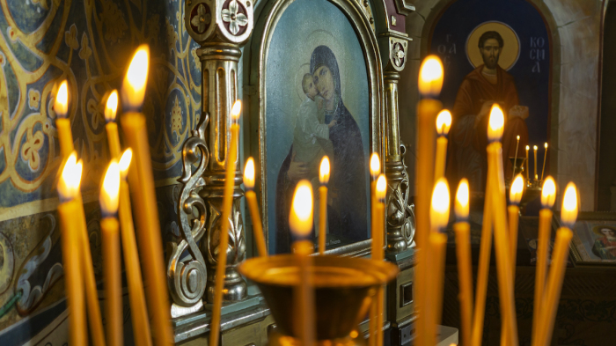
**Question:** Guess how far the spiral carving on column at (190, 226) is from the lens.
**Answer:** 7 feet

